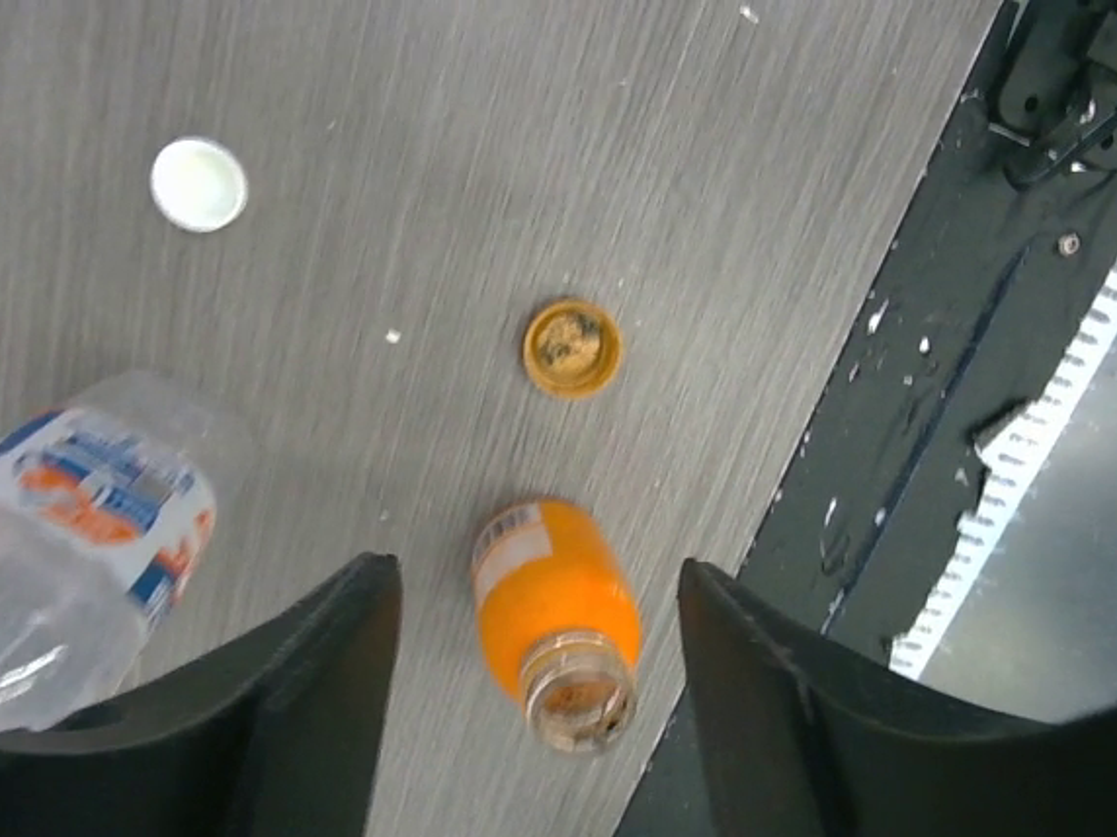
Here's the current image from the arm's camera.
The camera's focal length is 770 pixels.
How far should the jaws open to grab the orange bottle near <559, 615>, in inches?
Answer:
2.3 inches
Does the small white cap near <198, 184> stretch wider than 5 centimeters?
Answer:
no
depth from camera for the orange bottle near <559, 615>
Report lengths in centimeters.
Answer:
27.3 centimeters
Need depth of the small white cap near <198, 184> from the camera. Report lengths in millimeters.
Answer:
272 millimeters
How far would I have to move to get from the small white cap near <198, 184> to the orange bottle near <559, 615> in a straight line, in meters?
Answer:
0.201 meters
